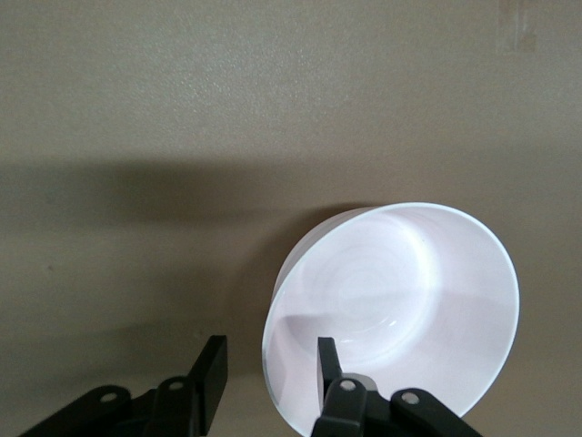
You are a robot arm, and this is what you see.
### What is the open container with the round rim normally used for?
Holding food or other items.

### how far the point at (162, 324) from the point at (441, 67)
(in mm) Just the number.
189

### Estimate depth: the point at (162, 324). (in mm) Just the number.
177

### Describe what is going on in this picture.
A white, slightly pinkish bowl-like container sits on a plain brownish-beige surface, with its empty inside visible. Two black gripper fingers reach in from the bottom edge, one of them overlapping the container. Soft shadows fall across the surface to the left.

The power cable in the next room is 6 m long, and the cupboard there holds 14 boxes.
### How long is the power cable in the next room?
The power cable in the next room is 6 m long.

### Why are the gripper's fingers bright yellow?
The gripper's fingers are black, not yellow.

